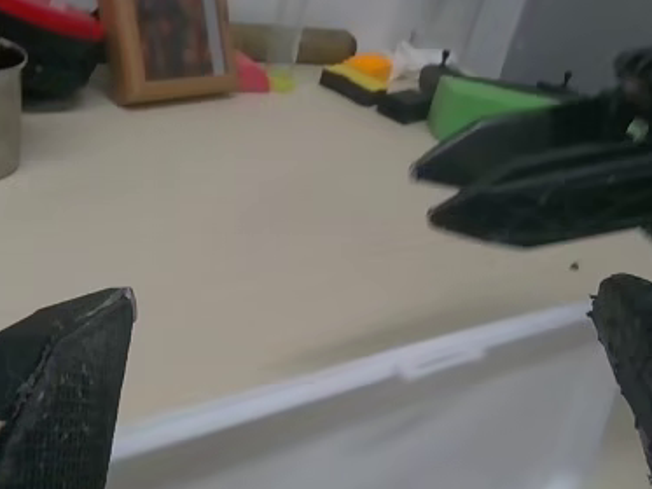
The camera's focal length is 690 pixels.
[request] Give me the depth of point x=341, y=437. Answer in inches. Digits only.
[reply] 6.7
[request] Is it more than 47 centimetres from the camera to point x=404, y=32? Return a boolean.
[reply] True
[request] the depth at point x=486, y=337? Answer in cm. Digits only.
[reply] 18.1
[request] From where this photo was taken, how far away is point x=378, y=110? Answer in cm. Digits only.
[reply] 71.3
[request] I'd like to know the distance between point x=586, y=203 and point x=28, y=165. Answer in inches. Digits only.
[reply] 14.4
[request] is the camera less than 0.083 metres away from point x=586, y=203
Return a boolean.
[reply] False
